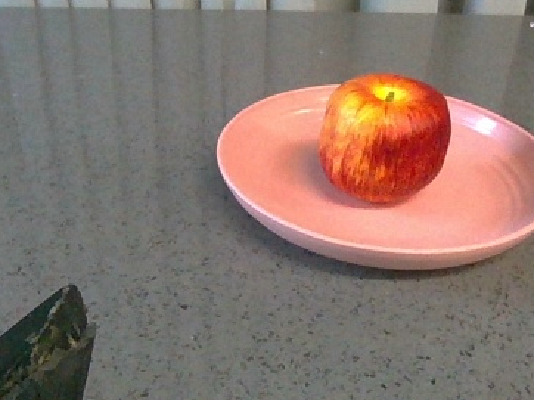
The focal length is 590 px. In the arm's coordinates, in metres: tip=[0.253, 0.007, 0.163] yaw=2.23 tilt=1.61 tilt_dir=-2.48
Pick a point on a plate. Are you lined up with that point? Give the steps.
Plate: pixel (494, 191)
Going straight down, the gripper lands: below the picture
Error right in the picture ≈ 0.127 m
Error up in the picture ≈ 0.218 m
Picture right, in the arm's axes = (cos(yaw), sin(yaw)) = (cos(2.23), sin(2.23)) = (-0.612, 0.790)
Picture up, in the arm's axes = (-sin(yaw), cos(yaw)) = (-0.790, -0.612)
Move = error right × picture right + error up × picture up = 0.127 × (-0.612, 0.790) + 0.218 × (-0.790, -0.612) = (-0.250, -0.033) m
Target = tip + move = (0.253, 0.007) + (-0.250, -0.033) = (0.003, -0.026) m
Distance to move = √((-0.250)² + (-0.033)²) = 0.252 m
Lined up (within 0.02 m)? 0.252 ≥ 0.02, so no
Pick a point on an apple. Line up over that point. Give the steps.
Apple: pixel (385, 123)
Going straight down, the gripper lands: below the picture
Error right in the picture ≈ 0.051 m
Error up in the picture ≈ 0.190 m
Picture right, in the arm's axes = (cos(yaw), sin(yaw)) = (cos(2.23), sin(2.23)) = (-0.612, 0.790)
Picture up, in the arm's axes = (-sin(yaw), cos(yaw)) = (-0.790, -0.612)
Move = error right × picture right + error up × picture up = 0.051 × (-0.612, 0.790) + 0.190 × (-0.790, -0.612) = (-0.181, -0.076) m
Target = tip + move = (0.253, 0.007) + (-0.181, -0.076) = (0.072, -0.069) m
Distance to move = √((-0.181)² + (-0.076)²) = 0.196 m
Already lined up (within 0.02 m)? 0.196 ≥ 0.02, so no
